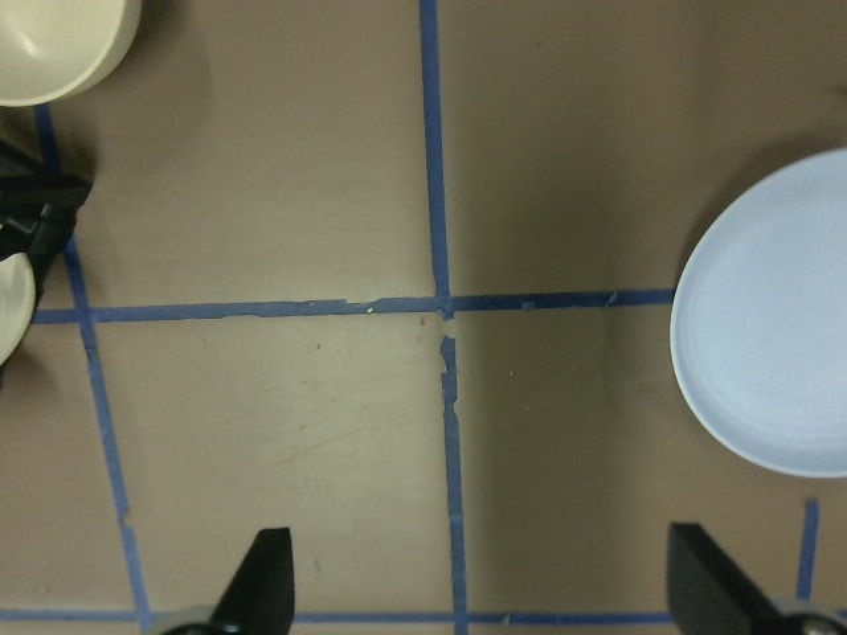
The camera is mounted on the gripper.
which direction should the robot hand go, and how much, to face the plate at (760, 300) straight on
Right: 208 mm / up: 44 mm.
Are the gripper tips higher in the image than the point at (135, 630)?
Yes.
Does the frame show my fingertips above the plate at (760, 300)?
No.
